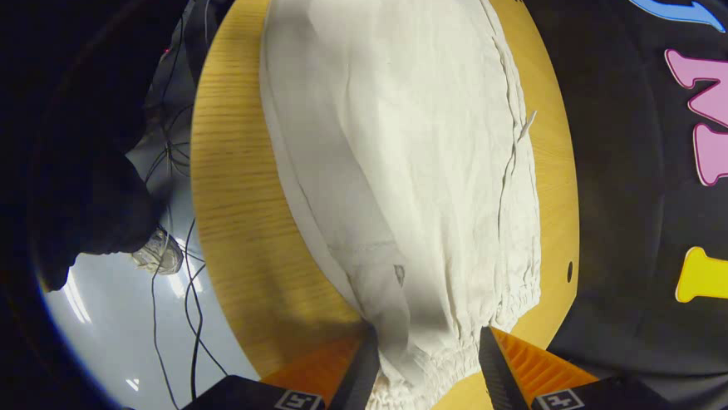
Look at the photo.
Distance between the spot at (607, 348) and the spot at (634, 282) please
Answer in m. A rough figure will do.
I'd say 0.27 m.
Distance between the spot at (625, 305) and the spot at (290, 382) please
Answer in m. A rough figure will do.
I'd say 0.83 m.
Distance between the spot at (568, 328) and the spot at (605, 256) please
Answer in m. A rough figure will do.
I'd say 0.30 m.
